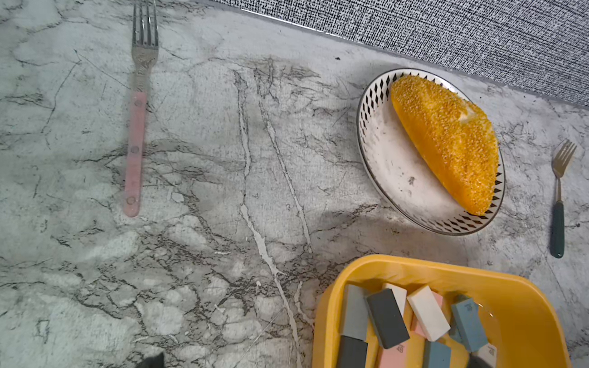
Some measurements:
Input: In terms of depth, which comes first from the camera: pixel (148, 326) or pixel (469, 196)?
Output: pixel (148, 326)
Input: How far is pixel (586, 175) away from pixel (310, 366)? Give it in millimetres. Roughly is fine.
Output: 525
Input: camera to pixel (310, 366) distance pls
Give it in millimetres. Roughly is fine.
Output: 259
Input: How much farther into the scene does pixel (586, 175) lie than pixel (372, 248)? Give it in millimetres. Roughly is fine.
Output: 150
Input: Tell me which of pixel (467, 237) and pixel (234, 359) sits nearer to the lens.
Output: pixel (234, 359)
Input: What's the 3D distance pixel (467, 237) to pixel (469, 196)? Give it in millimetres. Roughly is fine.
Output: 68
